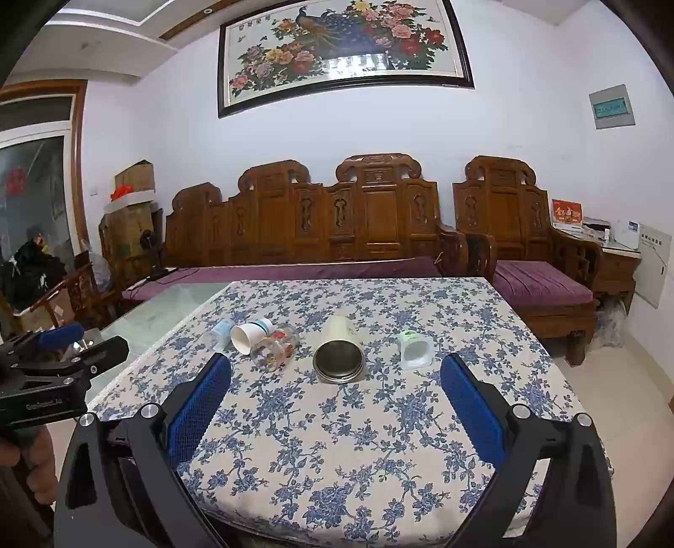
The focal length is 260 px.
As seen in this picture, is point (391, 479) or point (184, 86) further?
point (184, 86)

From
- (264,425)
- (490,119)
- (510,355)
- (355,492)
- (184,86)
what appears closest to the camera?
(355,492)

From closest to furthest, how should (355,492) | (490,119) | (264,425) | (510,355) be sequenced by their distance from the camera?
(355,492), (264,425), (510,355), (490,119)

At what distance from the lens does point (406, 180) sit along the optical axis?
1442 millimetres

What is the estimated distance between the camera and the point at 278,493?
24.4cm

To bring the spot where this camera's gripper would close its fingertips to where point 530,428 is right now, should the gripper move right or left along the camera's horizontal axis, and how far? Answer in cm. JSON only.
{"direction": "right", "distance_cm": 5.7}

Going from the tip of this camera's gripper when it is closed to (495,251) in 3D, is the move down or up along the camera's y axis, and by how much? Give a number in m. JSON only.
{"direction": "up", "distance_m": 0.164}

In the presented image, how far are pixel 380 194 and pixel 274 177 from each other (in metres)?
0.715

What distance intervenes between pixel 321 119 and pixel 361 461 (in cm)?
175.1

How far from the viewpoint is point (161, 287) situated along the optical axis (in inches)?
55.19

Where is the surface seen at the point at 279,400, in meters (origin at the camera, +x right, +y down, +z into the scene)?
(-0.097, 0.202, 0.414)

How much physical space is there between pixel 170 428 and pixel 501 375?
51.0 centimetres

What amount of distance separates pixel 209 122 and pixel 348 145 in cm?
113.7

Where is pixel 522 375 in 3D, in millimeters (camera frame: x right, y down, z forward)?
(357, 174, 377)

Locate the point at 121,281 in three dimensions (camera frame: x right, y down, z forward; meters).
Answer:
(-1.599, -0.019, 1.450)

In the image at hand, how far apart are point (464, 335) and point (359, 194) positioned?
3.910 ft

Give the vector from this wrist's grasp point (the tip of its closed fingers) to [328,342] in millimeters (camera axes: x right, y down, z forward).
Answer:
(-12, 61, 294)

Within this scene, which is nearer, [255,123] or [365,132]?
[365,132]

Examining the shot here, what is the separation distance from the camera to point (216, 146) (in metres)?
1.630

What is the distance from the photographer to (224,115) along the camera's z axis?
1524mm

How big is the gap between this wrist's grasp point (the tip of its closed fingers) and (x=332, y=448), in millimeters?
269

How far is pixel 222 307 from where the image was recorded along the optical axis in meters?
0.801

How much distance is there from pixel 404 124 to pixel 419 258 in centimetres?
85.0

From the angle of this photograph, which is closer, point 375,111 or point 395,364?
point 395,364

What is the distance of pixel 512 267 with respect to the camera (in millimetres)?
1152

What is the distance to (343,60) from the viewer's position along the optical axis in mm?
1250

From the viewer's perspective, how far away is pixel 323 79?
1.326 m
